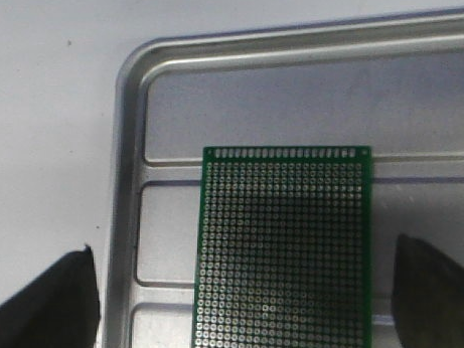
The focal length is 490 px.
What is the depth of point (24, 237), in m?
0.205
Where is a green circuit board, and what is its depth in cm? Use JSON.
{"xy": [282, 321], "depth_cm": 16.8}
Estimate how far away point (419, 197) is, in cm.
16.7
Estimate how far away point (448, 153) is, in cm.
16.7
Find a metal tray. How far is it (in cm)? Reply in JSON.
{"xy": [452, 93], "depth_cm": 17.1}
